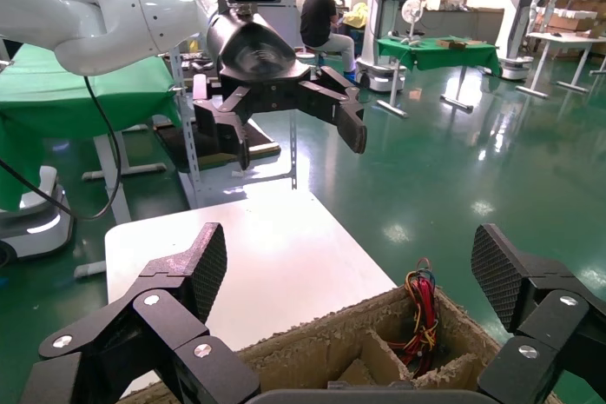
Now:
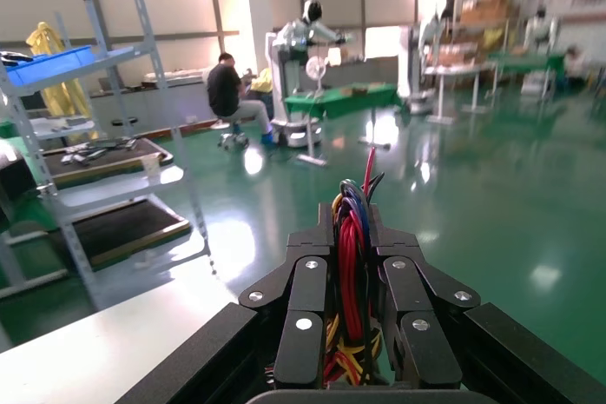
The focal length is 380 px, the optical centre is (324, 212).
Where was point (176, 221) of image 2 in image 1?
[268, 141]
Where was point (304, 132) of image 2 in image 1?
[389, 77]
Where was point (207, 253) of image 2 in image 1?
[293, 176]
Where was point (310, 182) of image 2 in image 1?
[385, 129]
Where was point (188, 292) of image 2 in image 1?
[294, 204]
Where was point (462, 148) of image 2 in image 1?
[546, 125]
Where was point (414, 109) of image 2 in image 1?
[506, 73]
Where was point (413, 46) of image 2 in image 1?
[524, 3]
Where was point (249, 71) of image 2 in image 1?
[342, 2]
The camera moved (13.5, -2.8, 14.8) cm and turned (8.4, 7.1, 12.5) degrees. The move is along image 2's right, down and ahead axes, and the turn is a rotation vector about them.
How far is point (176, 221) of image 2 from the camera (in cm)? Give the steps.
Same point in image 1: (268, 141)
Lens distortion: small
Without the rotation = (268, 141) rotated by (-8.4, -7.1, -12.5) degrees = (212, 215)
Shift in x = 212 - 176 = 36 px
Pixels from centre = 212 - 324 = -112 px
Depth = (focal length * move right - pixels from centre * move ahead) / shift = (380 * 13.5 - (-112) * 14.8) / 36 = (5130 - (-1657.6)) / 36 = 6787.6 / 36 = 188.5 cm
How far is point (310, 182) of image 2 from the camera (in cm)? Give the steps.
Same point in image 1: (385, 129)
Lens distortion: small
Without the rotation = (385, 129) rotated by (-8.4, -7.1, -12.5) degrees = (324, 180)
Shift in x = 324 - 310 = 14 px
Pixels from centre = 324 - 324 = 0 px
Depth = (focal length * move right - pixels from centre * move ahead) / shift = (380 * 13.5 - 0 * 14.8) / 14 = (5130 - 0) / 14 = 5130 / 14 = 366.4 cm
